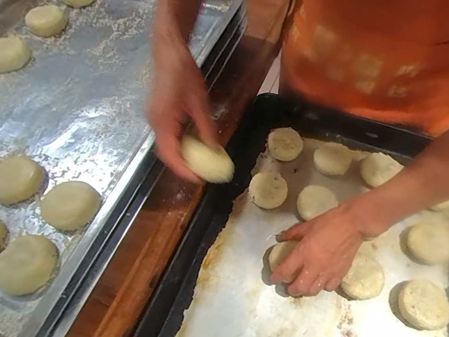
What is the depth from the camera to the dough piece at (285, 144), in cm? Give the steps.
Opposite edges: (266, 144), (303, 144)
Real size across the view ≈ 6.4 cm
Size in the image = 303 − 266 = 37 px
Focal length ≈ 300 px
Depth = focal length × real size ÷ size in the image = 300 × 6.4 ÷ 37 = 51.9 cm
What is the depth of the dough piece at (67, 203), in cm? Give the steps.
Opposite edges: (40, 204), (100, 204)
Real size across the view ≈ 7.2 cm
Size in the image = 100 − 40 = 60 px
Depth = focal length × real size ÷ size in the image = 300 × 7.2 ÷ 60 = 36.0 cm
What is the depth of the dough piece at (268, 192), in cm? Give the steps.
Opposite edges: (248, 190), (288, 190)
Real size across the view ≈ 6.3 cm
Size in the image = 288 − 248 = 40 px
Depth = focal length × real size ÷ size in the image = 300 × 6.3 ÷ 40 = 47.2 cm
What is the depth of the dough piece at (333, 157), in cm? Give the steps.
Opposite edges: (313, 157), (353, 157)
Real size across the view ≈ 6.9 cm
Size in the image = 353 − 313 = 40 px
Depth = focal length × real size ÷ size in the image = 300 × 6.9 ÷ 40 = 51.8 cm
